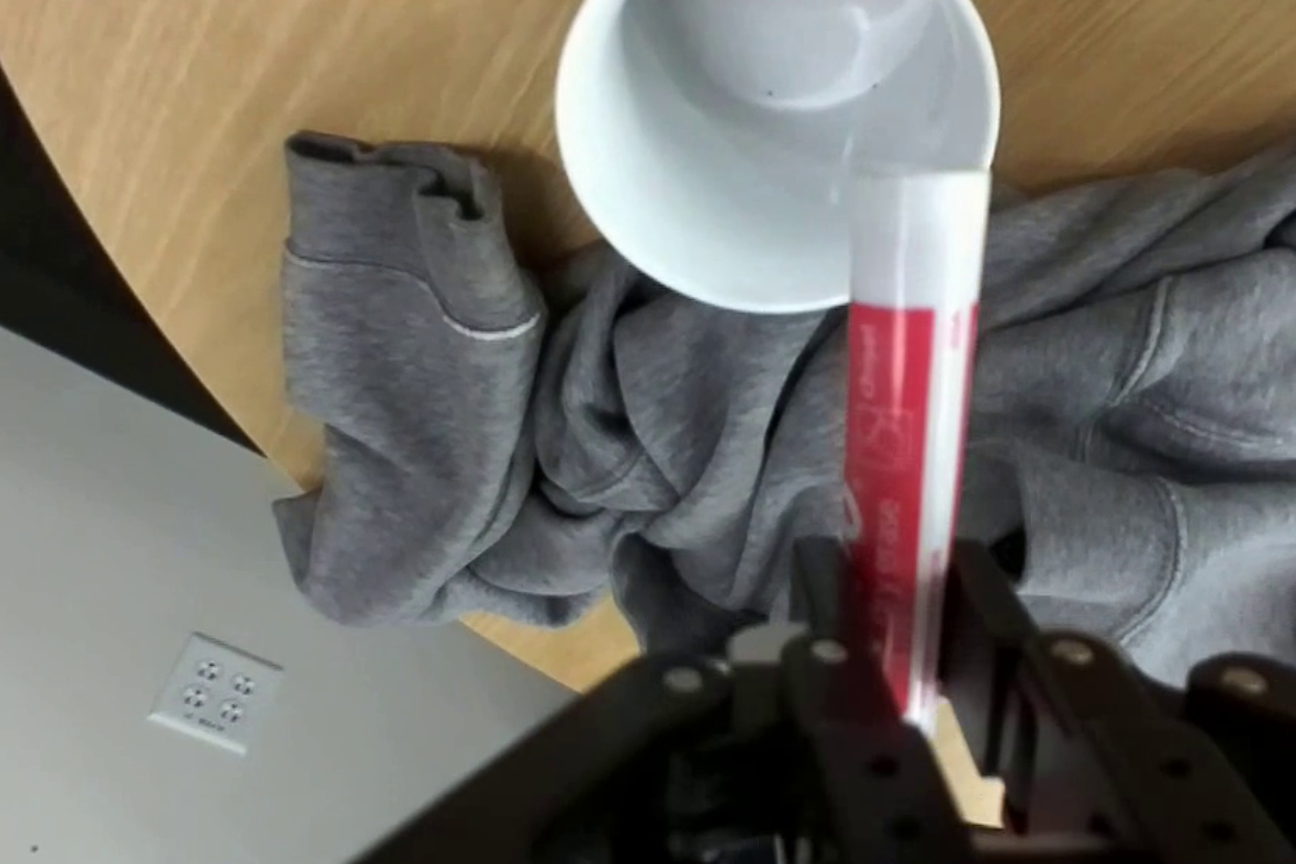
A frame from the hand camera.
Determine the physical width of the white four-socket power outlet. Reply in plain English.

Around 11.7 centimeters across.

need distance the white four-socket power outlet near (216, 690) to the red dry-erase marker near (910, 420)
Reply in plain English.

~142.7 centimeters

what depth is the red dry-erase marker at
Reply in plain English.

Looks like 14.5 centimeters.

